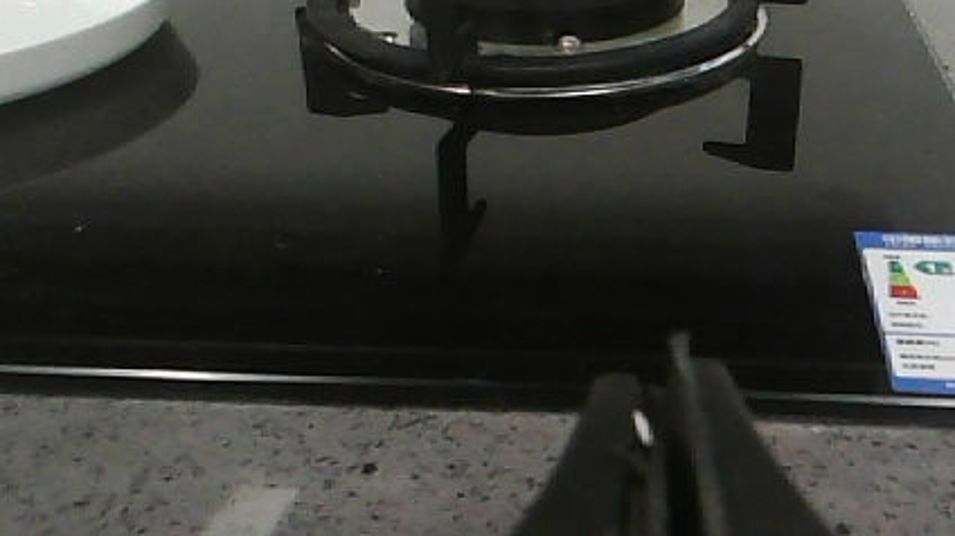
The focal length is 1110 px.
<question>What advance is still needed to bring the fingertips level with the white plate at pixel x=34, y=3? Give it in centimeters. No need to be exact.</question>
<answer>Looks like 33 centimeters.</answer>
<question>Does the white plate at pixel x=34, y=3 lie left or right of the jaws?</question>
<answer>Left, judging by the image.</answer>
